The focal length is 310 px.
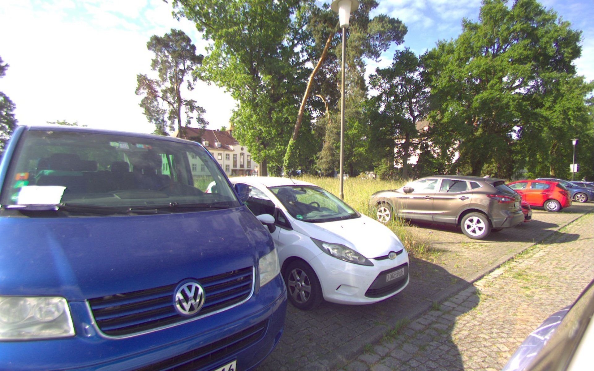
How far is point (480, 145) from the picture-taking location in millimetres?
41156

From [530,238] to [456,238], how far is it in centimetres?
189

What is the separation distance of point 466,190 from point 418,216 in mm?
1468

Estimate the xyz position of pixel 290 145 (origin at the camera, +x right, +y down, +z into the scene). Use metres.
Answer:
(-0.30, -3.71, 32.47)

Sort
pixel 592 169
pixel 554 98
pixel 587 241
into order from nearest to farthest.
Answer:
pixel 587 241, pixel 554 98, pixel 592 169

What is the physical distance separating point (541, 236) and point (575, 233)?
158cm

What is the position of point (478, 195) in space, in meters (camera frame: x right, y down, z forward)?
(4.76, 0.35, 7.87)

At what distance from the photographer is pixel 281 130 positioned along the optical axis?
36640 mm

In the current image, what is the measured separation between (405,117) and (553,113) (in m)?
19.5

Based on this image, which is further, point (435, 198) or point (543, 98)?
point (543, 98)

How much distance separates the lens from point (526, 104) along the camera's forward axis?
39.0 metres

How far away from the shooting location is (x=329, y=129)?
98.8ft

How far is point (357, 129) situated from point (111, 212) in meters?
57.7

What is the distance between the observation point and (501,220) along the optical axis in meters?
7.55

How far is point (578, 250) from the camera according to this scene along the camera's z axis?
6.53m

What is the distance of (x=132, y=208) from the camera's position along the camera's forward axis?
203cm

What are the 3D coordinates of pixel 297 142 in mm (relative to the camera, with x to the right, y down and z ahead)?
(477, -4318, 34418)

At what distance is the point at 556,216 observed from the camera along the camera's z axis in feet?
40.8

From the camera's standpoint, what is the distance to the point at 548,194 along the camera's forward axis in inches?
586

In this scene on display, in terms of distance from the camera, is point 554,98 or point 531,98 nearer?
point 554,98

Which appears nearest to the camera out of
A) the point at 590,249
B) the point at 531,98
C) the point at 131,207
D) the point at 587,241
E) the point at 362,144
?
the point at 131,207

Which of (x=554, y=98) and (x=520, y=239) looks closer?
(x=520, y=239)

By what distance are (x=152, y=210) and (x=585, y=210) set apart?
19861 mm
